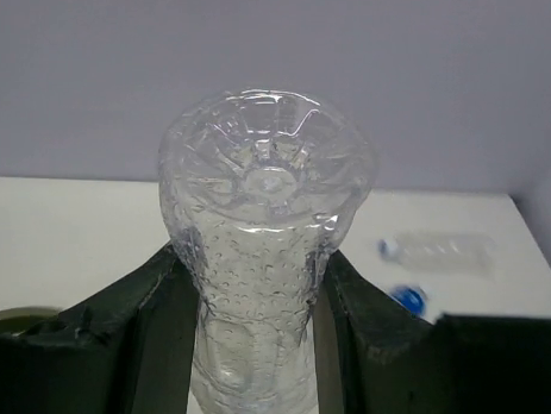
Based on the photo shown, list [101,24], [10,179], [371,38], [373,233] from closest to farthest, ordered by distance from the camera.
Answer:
[101,24] → [371,38] → [10,179] → [373,233]

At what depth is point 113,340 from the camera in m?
0.068

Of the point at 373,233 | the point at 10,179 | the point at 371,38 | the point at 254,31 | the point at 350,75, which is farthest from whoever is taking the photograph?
the point at 373,233

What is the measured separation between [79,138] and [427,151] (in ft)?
1.992

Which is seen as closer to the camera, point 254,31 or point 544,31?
point 254,31

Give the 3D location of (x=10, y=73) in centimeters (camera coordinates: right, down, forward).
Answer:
(-34.0, -17.1, 58.9)

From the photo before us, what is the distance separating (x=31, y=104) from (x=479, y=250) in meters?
0.789

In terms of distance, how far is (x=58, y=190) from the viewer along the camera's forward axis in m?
0.750

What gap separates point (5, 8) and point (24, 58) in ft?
0.228

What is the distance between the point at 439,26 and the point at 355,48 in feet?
0.396

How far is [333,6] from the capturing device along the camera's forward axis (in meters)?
0.586

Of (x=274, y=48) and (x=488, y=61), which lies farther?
(x=488, y=61)

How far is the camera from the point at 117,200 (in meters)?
0.764

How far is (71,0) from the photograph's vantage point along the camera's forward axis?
522 mm

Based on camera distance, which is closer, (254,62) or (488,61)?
(254,62)

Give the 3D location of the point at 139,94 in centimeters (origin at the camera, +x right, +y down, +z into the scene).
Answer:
(-19.1, -15.8, 65.2)

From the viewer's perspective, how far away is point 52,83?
61.3 cm

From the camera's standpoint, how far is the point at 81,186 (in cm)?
76.3

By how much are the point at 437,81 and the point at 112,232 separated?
560mm

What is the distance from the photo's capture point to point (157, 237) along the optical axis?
29.17 inches

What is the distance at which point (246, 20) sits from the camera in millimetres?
582

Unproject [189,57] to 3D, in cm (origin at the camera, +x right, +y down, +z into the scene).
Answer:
(-11.4, -19.8, 61.5)

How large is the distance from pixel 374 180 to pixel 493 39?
1.097 ft
